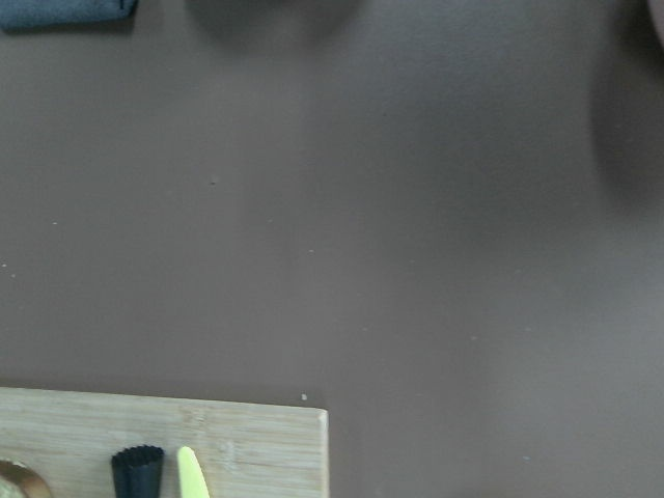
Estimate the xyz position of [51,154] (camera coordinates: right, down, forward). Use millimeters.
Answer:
(-216, -72, 367)

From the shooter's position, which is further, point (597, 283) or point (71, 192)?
point (71, 192)

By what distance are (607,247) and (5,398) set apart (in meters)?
0.427

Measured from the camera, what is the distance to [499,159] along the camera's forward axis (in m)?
0.302

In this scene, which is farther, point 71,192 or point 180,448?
point 71,192

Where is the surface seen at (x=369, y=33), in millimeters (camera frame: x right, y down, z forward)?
(24, -142, 319)

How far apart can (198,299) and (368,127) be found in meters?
0.169

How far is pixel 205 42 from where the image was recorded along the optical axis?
1.125 ft

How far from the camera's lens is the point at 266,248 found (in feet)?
1.090

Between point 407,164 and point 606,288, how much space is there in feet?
0.469

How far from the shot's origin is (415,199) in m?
0.312

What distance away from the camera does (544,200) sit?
297mm

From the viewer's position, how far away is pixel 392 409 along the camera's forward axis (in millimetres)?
313

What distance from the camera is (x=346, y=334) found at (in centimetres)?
32.0

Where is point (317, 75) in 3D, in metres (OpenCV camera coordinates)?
(-0.010, -0.117, 0.326)

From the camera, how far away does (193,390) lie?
1.118 ft

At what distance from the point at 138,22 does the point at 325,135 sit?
168mm

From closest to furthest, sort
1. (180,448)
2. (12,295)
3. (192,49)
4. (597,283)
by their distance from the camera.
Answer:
(597,283) → (180,448) → (192,49) → (12,295)

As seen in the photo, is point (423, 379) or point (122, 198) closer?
point (423, 379)

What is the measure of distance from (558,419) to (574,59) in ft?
0.726

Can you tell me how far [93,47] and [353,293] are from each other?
269 millimetres

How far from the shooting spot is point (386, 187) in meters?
0.316

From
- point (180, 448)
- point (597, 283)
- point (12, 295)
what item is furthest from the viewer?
point (12, 295)
